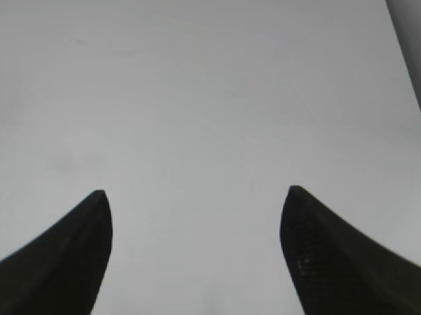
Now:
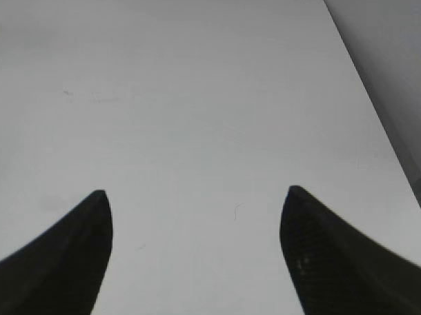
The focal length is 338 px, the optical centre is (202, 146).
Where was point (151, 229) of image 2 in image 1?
[165, 196]
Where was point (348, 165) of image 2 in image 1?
[376, 141]
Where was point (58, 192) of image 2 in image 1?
[70, 152]
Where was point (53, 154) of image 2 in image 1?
[65, 111]
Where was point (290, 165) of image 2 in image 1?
[314, 138]
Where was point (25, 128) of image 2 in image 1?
[36, 81]
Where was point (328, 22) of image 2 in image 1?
out of view
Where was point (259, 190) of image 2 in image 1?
[279, 163]
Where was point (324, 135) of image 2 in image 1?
[354, 107]
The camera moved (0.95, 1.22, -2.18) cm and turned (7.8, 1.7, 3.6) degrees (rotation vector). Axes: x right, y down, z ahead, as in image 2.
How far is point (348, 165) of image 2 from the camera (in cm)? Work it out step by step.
Match in image 1: (376, 141)
Lens distortion: small
Without the rotation = (376, 141) rotated by (-7.8, -1.7, -3.6) degrees = (365, 176)
Shift in x = 365 - 348 = 17 px
Pixels from centre = 365 - 202 = 163 px
Depth = (focal length * move right - pixels from centre * move ahead) / shift = (338 * 0.95 - 163 * (-2.18)) / 17 = (321.1 - (-355.34)) / 17 = 676.44 / 17 = 39.8 cm
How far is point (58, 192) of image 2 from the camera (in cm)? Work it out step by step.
Match in image 1: (70, 152)
Lens distortion: small
Without the rotation = (70, 152) rotated by (-7.8, -1.7, -3.6) degrees = (59, 208)
Shift in y = 208 - 192 = 16 px
Pixels from centre = 208 - 146 = 62 px
Depth = (focal length * move down - pixels from centre * move ahead) / shift = (338 * 1.22 - 62 * (-2.18)) / 16 = (412.36 - (-135.16)) / 16 = 547.52 / 16 = 34.2 cm
